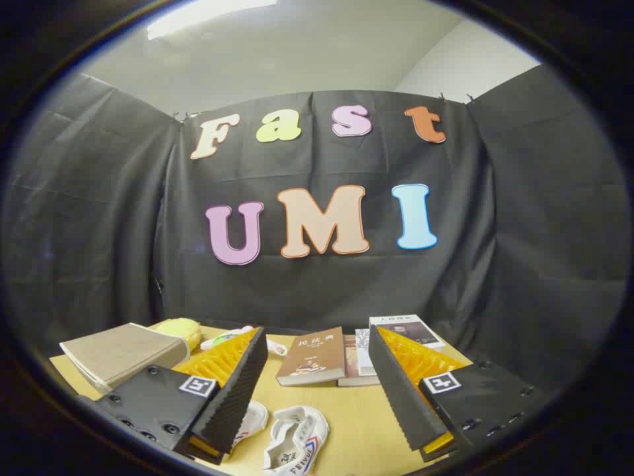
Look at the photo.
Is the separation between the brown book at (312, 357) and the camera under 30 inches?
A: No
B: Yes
B
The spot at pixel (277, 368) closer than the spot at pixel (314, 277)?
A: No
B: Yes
B
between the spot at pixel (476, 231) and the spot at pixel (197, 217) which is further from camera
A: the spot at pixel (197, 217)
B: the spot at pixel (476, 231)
A
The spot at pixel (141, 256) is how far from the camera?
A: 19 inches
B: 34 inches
B
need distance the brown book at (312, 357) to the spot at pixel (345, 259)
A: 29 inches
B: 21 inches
B
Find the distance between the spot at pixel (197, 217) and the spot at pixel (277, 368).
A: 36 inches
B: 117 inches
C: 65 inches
A
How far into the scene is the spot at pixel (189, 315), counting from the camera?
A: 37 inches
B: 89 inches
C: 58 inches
A
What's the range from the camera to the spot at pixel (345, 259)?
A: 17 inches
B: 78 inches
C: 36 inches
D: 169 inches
C
